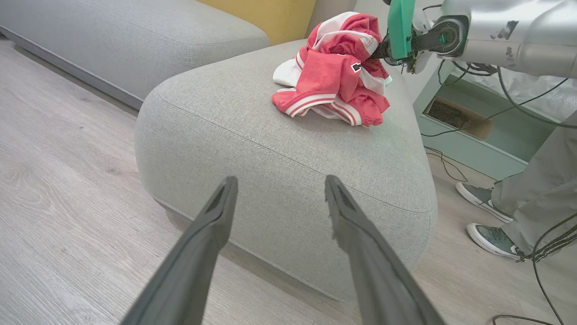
How far away does the clothing near <333, 76> sit from the point where this was shot? Answer: approximately 31.9 cm
Estimate the distance from the camera to the spot at <117, 123>. Answer: approximately 75.5 cm
Under 50 cm from the camera, the spot at <494, 100>? Answer: no
The spot at <108, 192> closer than the spot at <280, 67>? Answer: no
How much is the distance from the spot at <464, 156> to the clothing near <333, 76>? Answer: approximately 140.4 cm
Which has the lower depth value, the spot at <464, 156> or the spot at <438, 302>? Answer: the spot at <438, 302>
What's the camera depth reading for the spot at <478, 153>? Answer: approximately 126.3 cm
The spot at <280, 67> from the spot at <478, 153>, distance? Answer: approximately 142.4 cm
